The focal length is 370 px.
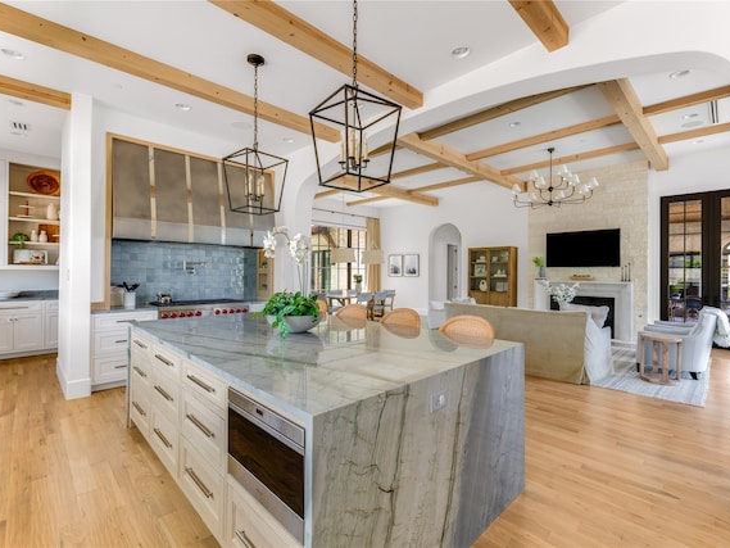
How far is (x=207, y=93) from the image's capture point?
11.1 ft

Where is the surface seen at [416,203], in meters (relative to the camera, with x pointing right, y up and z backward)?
(1.32, 1.83, -9.55)

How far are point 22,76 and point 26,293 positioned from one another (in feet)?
12.0

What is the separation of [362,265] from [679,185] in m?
7.26

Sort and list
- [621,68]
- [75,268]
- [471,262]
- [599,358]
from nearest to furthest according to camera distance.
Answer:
[621,68], [75,268], [599,358], [471,262]

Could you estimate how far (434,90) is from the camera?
3.48m

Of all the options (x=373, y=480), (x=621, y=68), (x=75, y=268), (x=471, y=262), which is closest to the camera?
(x=373, y=480)

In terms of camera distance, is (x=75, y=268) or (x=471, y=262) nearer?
(x=75, y=268)

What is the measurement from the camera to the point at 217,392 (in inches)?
62.5

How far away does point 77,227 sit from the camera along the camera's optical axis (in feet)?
11.7

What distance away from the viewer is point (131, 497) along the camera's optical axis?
6.74 ft

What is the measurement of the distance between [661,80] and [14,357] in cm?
859

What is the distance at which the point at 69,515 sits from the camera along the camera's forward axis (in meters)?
1.89

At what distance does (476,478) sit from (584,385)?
3.08m

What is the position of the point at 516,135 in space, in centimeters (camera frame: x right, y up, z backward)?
(210, 192, -514)

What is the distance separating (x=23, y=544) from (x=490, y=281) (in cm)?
818

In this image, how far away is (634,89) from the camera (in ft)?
12.7

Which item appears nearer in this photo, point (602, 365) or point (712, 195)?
point (602, 365)

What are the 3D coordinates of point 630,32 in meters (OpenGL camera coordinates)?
(1.73, 1.58, -2.44)

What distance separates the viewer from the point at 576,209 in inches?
290

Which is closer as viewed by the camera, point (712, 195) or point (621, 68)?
point (621, 68)

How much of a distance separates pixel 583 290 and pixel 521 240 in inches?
64.4

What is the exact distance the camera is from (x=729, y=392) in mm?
3948
